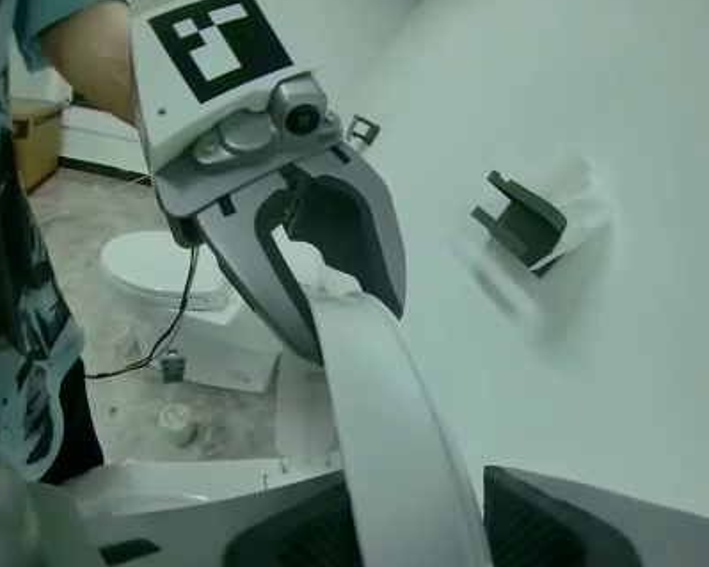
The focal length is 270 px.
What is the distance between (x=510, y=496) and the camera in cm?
5.6

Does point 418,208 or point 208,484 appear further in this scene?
point 418,208

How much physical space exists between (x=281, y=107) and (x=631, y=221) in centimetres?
44.7

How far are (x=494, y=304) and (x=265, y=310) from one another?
1.435 ft

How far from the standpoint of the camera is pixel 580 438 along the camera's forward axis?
245mm

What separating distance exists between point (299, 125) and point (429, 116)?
92.7 cm

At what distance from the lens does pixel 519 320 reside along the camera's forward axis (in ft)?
1.301

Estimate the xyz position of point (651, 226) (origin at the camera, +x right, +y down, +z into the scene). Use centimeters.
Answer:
(39.8, -10.7, 23.5)

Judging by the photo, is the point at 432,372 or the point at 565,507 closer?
the point at 565,507

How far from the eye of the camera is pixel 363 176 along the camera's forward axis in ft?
0.560

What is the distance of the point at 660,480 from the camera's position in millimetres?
129

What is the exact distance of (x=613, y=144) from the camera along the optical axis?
307 mm

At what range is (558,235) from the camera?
33.2 cm

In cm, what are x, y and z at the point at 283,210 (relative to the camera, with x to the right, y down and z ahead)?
(-4.4, -4.4, 17.1)

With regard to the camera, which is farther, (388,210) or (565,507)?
(388,210)

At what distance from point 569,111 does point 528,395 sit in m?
0.566

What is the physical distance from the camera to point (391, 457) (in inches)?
2.74

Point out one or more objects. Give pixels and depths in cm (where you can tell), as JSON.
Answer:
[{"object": "lid", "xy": [395, 455], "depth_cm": 7.0}, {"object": "dark bracket", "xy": [526, 217]}]
